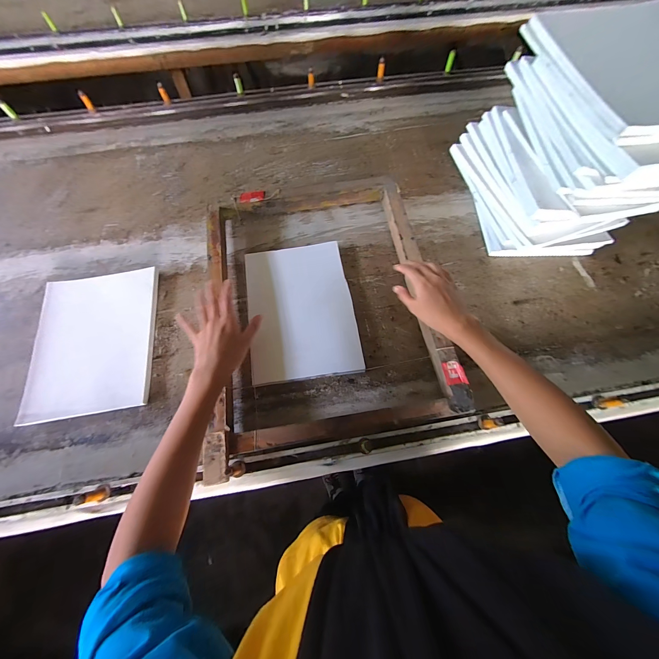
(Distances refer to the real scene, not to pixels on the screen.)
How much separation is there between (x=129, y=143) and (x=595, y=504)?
108.1cm

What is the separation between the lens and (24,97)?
135.9 cm

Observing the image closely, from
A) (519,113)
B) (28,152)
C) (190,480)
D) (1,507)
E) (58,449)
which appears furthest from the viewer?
(28,152)

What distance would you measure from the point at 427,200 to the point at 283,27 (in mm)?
814

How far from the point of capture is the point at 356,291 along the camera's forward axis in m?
0.570

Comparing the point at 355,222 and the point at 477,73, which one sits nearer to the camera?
the point at 355,222

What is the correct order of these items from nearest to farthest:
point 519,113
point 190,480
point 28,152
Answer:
point 190,480 → point 519,113 → point 28,152

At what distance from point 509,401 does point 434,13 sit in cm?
128.1

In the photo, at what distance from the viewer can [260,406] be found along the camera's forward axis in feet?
1.589

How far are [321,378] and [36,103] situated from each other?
204.0 centimetres

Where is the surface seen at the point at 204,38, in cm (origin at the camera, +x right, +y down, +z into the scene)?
(-39.5, -91.8, 90.6)

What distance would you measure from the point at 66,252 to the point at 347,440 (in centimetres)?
69.6

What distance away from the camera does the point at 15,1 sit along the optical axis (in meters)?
0.976

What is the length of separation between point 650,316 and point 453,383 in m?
0.438

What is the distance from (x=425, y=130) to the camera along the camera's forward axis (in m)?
0.736

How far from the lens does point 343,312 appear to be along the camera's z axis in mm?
540

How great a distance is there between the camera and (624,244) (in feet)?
1.973

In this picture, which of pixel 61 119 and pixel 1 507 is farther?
pixel 61 119

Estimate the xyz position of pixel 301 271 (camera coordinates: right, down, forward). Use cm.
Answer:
(-5.6, -11.6, 57.8)

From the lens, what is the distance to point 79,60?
0.915m

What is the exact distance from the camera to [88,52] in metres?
0.910

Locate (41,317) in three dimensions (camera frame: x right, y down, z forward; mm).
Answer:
(-542, -23, 540)

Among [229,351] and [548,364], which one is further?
[548,364]
